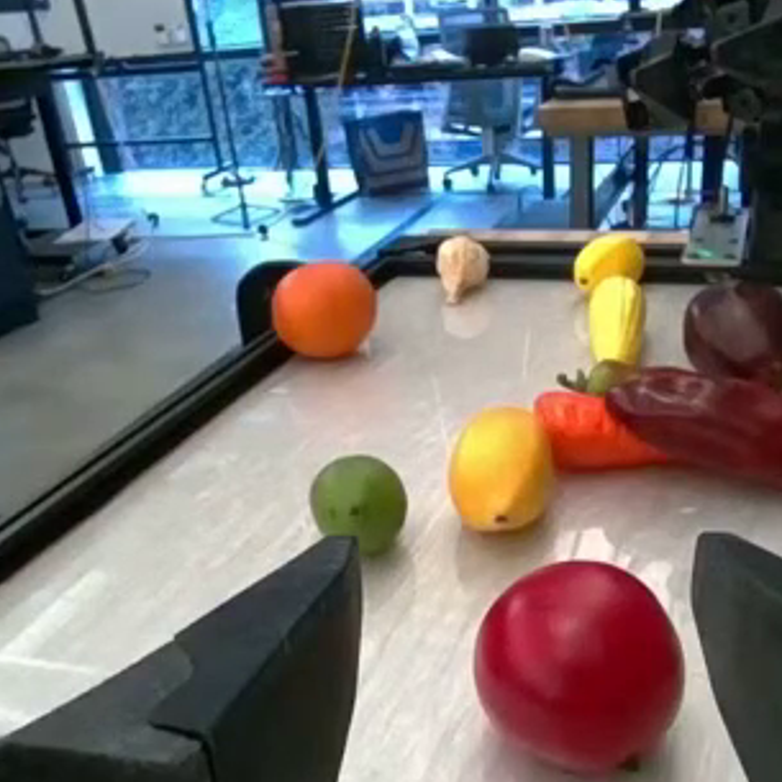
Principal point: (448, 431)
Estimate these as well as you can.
**Express the location of the yellow lemon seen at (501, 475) relative to the camera as a 3D vector in mm, with the axes being x right, y down, z forward.**
(24, 21, 386)

**Relative to the camera, what is the 3D location of the carrot? Give three values in mm along the axes x right, y down, z forward.**
(79, 9, 439)

**In mm, what is the displacement from the camera's optical center to the dark red pepper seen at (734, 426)? Use the axes x right, y down, z forward.**
(140, -2, 408)

